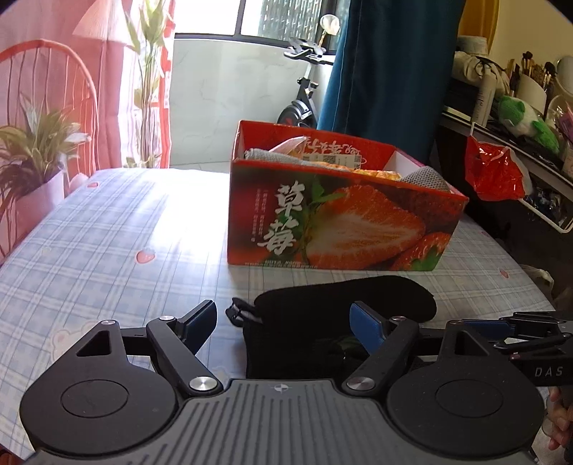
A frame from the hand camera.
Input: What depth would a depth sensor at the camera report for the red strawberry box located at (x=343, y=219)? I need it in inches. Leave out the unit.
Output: 11.5
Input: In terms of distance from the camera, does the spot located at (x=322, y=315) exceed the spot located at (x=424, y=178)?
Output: no
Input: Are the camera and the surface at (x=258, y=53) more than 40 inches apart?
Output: yes
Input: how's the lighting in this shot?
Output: bright and fairly even
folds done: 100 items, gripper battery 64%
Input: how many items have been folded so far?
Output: 100 items have been folded so far.
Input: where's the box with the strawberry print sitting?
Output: It's on the table with the light checked cover, behind the black cloth item.
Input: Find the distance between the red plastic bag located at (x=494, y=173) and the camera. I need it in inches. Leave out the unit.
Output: 16.6
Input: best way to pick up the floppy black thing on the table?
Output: pinch a raised fold and lift slowly
